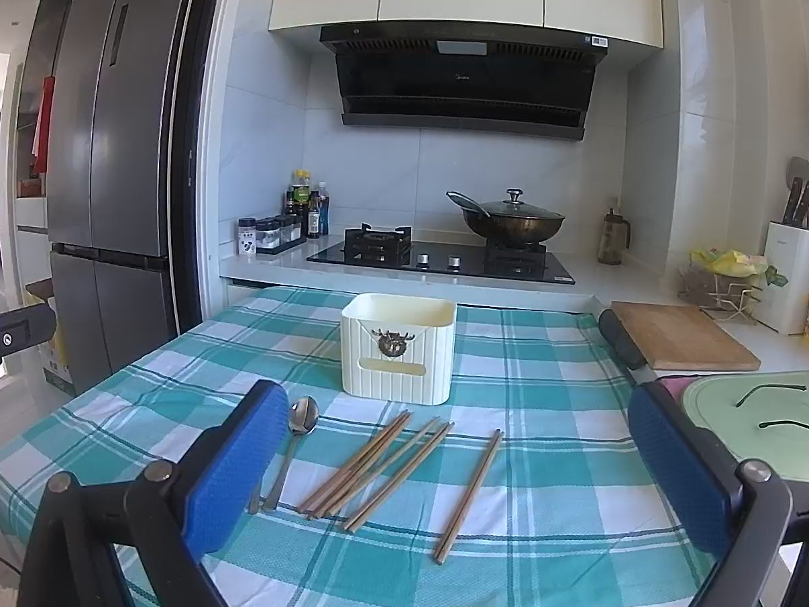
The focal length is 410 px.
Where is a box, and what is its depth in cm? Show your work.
Pixel: (398, 342)
Edges: (341, 343), (453, 353)
Size in pixels = √((453 − 341)² + (353 − 343)²) = 112 px
True size ≈ 15.7 cm
Distance from the camera = focal length × true size / size in pixels = 410 × 15.7 / 112 = 57.5 cm
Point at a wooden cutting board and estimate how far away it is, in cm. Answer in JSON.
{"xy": [677, 339], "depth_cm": 64.1}
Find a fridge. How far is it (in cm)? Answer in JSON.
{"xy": [107, 169], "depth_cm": 96.0}
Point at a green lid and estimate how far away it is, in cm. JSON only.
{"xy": [767, 427], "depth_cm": 36.1}
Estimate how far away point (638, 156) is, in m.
1.27
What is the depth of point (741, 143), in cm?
90.6
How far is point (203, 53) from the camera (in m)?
0.85
